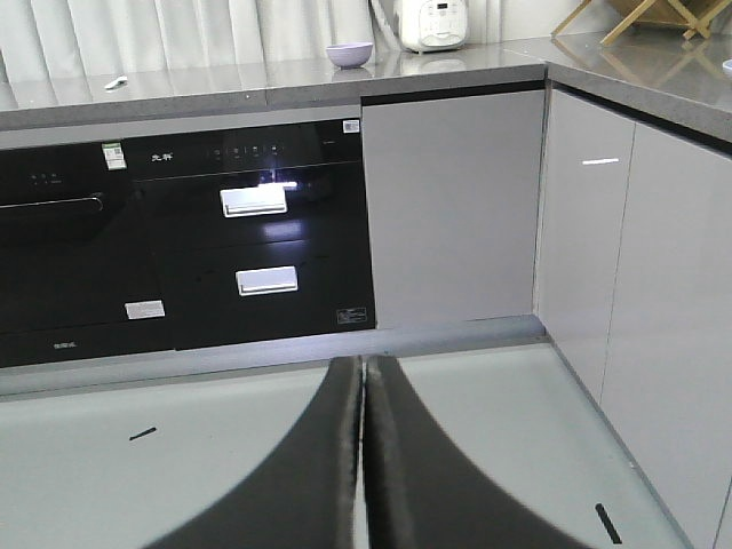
1. Could you tell me the width of the black oven seen at 255,211? Tell me briefly.
Best guess: 0.58 meters.
2. How far does the white appliance seen at 430,25 sit from the black oven seen at 255,211? Tell me briefly.
roughly 0.79 meters
3. What's the distance to the bowl seen at 351,54 from the camera position? Tell me briefly.
I'd say 1.55 meters.
4. From the camera, how far is the white appliance seen at 430,25? Tell me briefly.
It's about 1.74 meters away.
